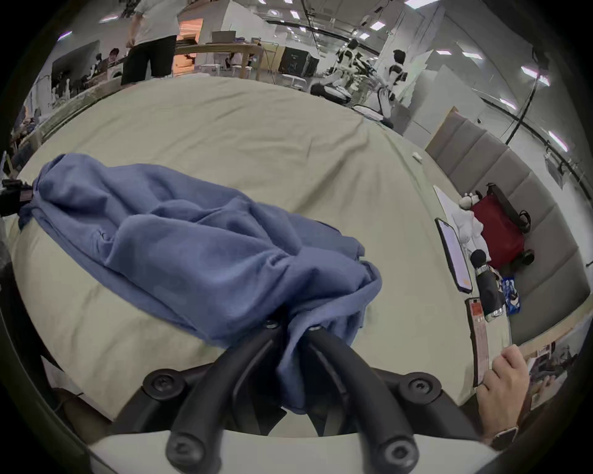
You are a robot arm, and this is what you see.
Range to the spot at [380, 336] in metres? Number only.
0.134
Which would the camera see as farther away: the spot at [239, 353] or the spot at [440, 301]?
spot at [440, 301]
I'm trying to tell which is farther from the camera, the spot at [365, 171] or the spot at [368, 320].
spot at [365, 171]
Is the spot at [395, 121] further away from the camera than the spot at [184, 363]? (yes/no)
Yes
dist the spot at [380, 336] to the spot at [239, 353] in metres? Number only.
0.131
